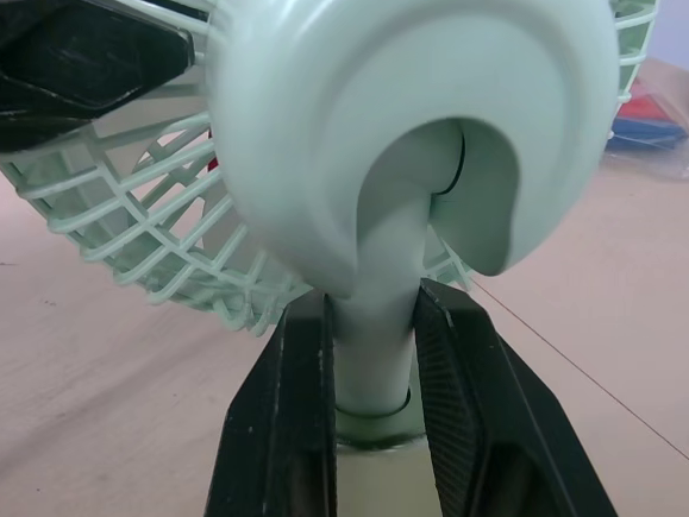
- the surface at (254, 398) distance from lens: 2.5 inches.
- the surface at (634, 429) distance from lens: 8.3 inches.
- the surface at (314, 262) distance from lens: 2.5 inches.
